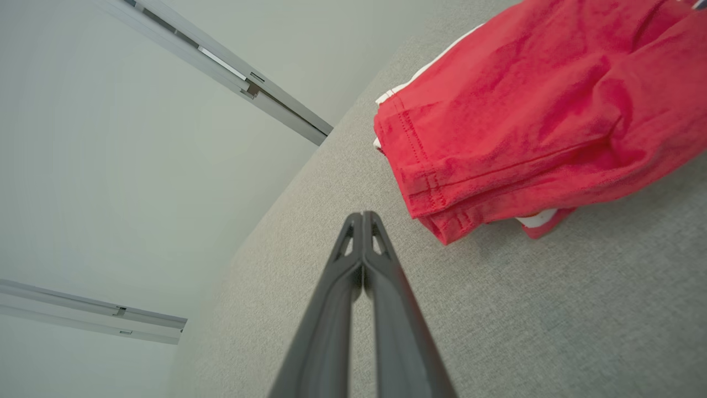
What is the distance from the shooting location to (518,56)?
144 millimetres

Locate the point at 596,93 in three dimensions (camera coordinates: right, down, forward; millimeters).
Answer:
(105, -45, 114)

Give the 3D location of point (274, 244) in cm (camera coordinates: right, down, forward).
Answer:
(-11.8, 7.1, 41.3)

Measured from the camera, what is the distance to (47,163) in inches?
22.86

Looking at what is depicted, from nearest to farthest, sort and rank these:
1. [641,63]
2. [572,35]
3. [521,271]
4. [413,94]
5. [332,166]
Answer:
[641,63] < [572,35] < [521,271] < [413,94] < [332,166]

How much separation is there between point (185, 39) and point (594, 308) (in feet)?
2.38

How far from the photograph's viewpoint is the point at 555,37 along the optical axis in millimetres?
136

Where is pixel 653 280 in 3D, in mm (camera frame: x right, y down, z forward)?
(143, 39, 121)

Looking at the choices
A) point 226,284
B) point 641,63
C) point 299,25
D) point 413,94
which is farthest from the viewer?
point 299,25

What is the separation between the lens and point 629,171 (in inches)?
4.09

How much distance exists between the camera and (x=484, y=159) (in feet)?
0.42

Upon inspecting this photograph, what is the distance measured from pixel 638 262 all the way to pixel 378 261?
0.14 m

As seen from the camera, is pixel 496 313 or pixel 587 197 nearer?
pixel 587 197

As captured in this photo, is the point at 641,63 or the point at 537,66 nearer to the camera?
the point at 641,63

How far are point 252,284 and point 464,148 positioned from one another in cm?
37.4

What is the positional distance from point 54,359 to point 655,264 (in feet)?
4.16

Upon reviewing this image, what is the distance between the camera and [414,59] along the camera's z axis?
35.5cm

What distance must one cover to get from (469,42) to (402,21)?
1.852 ft

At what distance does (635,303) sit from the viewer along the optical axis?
124mm

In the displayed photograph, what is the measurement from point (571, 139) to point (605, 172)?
19mm

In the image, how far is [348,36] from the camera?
25.15 inches

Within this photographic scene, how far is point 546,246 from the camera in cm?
15.7

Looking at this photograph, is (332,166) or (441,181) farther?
(332,166)
